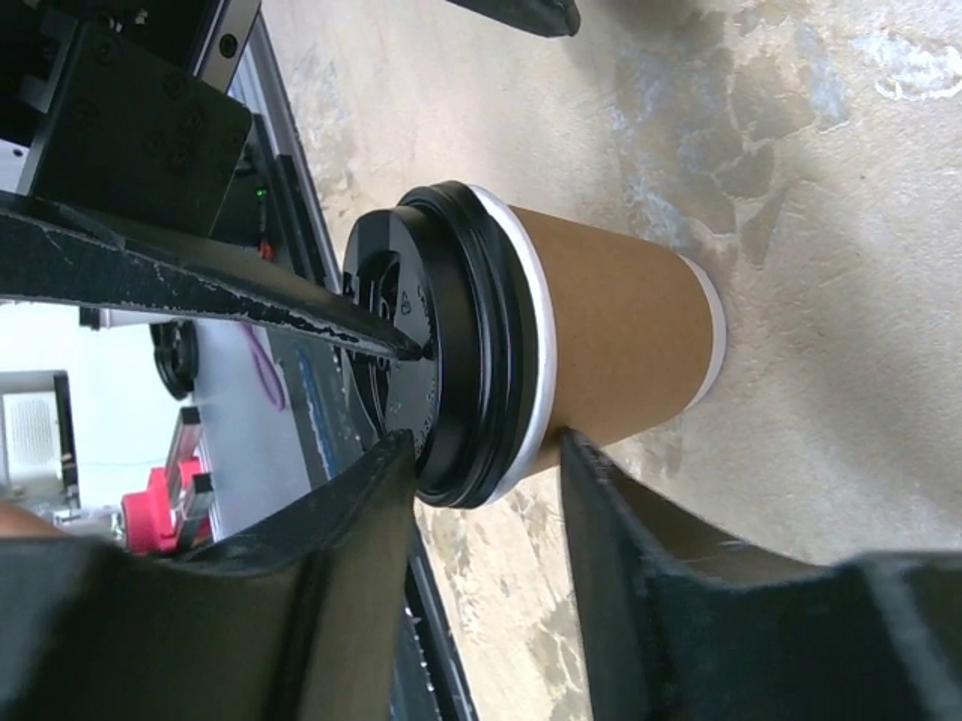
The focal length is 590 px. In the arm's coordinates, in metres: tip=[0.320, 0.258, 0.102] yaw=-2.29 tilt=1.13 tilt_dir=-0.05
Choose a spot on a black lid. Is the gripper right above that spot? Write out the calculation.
Black lid: at (432, 263)
Spot straight below the gripper: (487, 440)
Gap right in the picture ≈ -0.001 m
Gap up in the picture ≈ 0.043 m
Picture right, in the arm's axes = (cos(yaw), sin(yaw)) = (cos(-2.29), sin(-2.29)) = (-0.659, -0.752)
Picture up, in the arm's axes = (-sin(yaw), cos(yaw)) = (0.752, -0.659)
Move = gap right × picture right + gap up × picture up = -0.001 × (-0.659, -0.752) + 0.043 × (0.752, -0.659) = (0.033, -0.028) m
New position = tip + move = (0.320, 0.258) + (0.033, -0.028) = (0.353, 0.230) m
Distance to move = √(0.033² + (-0.028)²) = 0.043 m
Lined up (within 0.02 m)? 0.043 ≥ 0.02, so no
